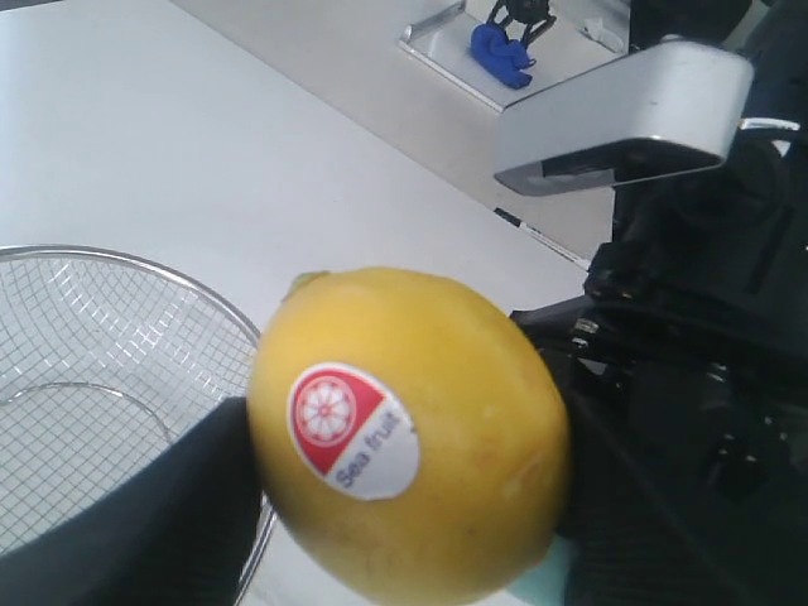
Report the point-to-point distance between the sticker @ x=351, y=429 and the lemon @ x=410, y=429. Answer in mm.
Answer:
9 mm
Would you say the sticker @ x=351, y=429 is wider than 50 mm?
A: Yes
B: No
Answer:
B
